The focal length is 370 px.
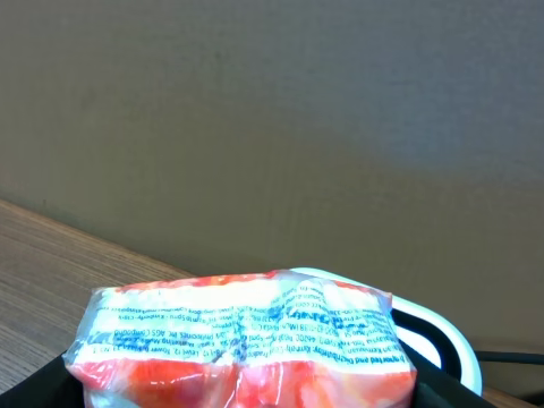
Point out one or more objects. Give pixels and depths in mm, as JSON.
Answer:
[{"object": "small packet", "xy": [238, 341], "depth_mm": 63}, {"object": "white scanner", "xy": [440, 330], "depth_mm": 162}]

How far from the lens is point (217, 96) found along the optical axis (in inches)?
8.26

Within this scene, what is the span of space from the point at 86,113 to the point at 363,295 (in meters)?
0.249

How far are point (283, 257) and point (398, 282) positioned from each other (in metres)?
0.072

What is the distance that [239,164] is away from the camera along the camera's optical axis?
8.92 inches

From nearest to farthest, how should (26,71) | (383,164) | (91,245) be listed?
(383,164) → (26,71) → (91,245)

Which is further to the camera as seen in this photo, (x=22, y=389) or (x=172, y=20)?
(x=172, y=20)

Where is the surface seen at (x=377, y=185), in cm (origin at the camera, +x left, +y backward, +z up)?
(-5.6, -20.0, 1.0)

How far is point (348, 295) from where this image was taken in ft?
0.245

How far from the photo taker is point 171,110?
0.741ft

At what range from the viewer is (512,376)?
0.226 metres

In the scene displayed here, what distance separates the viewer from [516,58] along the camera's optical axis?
152 millimetres

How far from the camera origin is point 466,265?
20.3cm

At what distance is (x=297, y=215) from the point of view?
0.751 ft

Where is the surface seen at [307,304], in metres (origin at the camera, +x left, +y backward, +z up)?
(-0.007, -0.070, -0.019)

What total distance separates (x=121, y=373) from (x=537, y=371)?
0.803ft

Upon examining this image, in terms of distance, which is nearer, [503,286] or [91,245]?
[503,286]

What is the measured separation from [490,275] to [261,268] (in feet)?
0.448
